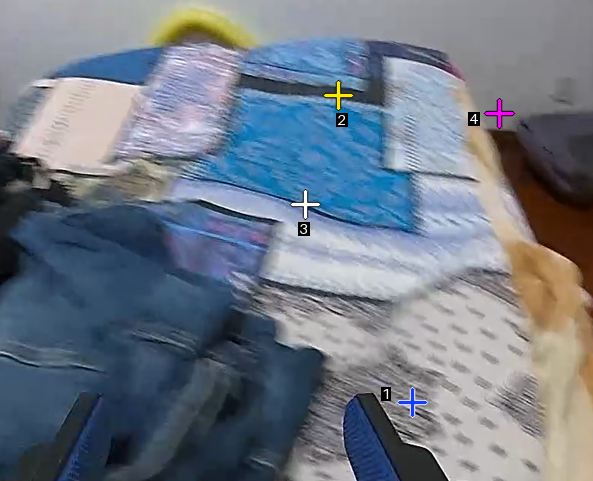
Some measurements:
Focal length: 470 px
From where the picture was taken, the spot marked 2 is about 0.68 metres away.
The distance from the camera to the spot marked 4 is 1.51 metres.
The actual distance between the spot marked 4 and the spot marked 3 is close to 1.30 metres.
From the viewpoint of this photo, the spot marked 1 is 0.27 metres away.
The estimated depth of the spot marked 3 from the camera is 0.51 metres.
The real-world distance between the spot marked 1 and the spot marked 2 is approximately 0.51 metres.
